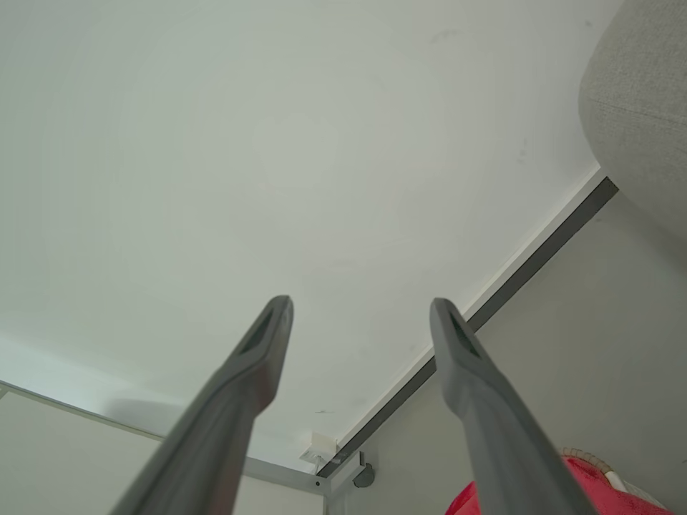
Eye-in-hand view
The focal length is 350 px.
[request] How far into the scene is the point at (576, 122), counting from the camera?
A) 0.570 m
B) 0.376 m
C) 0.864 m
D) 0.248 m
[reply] A) 0.570 m
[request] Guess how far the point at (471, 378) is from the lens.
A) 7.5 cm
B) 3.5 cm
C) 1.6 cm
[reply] A) 7.5 cm
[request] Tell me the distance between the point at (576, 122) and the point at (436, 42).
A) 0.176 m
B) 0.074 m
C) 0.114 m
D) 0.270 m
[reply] D) 0.270 m
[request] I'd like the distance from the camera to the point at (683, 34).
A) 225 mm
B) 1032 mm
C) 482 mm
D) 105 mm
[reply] A) 225 mm
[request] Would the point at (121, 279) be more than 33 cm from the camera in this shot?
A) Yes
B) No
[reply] A) Yes
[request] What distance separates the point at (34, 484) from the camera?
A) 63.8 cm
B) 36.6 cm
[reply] A) 63.8 cm
